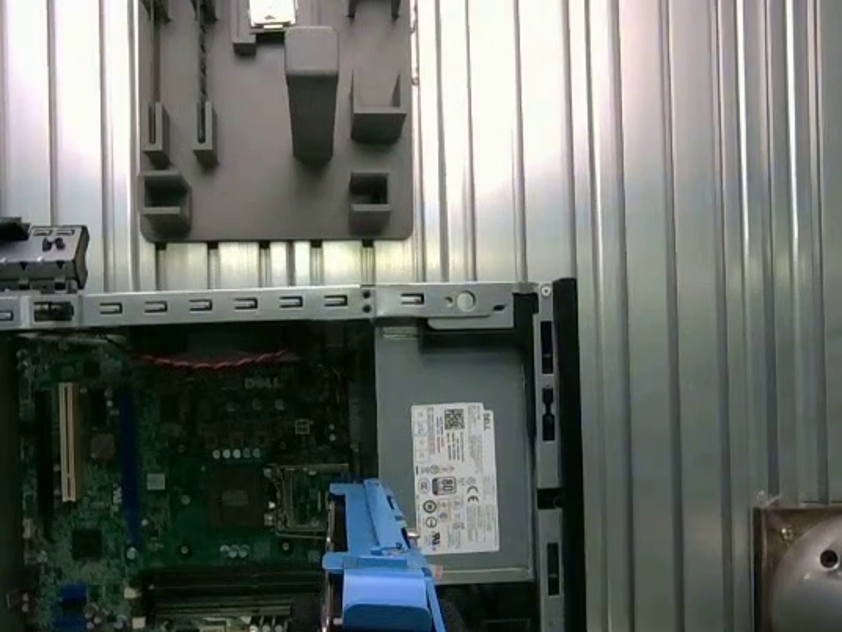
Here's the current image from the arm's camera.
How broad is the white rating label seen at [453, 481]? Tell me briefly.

I'd estimate 43mm.

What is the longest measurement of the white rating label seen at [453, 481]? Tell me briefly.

It comes to about 77mm.

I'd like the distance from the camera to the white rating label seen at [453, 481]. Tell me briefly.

Its depth is about 321mm.

